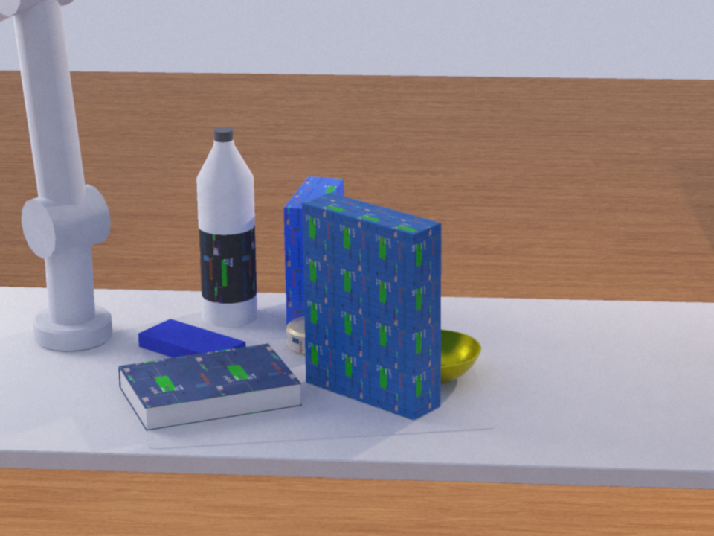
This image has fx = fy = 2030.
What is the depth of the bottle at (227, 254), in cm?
322.8
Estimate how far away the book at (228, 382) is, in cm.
292.4
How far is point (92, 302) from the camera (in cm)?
313.9
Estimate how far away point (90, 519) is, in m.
4.312
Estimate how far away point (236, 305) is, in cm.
318.9
